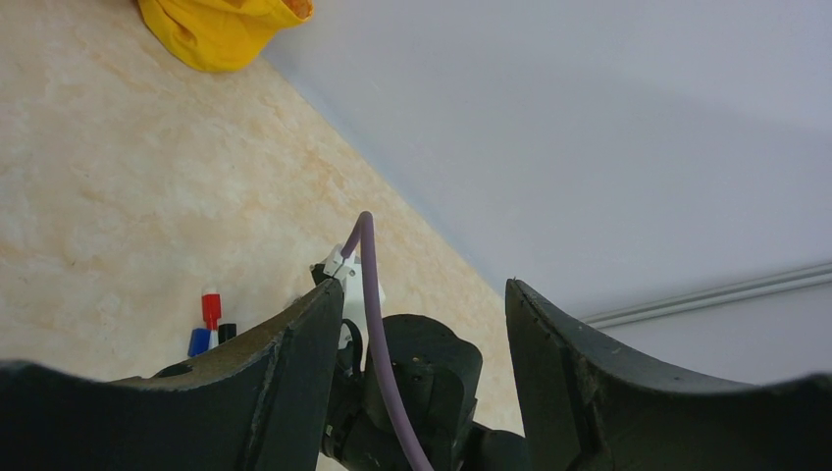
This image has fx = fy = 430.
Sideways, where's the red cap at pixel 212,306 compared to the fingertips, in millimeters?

199 left

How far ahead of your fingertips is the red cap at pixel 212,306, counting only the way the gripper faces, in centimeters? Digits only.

12

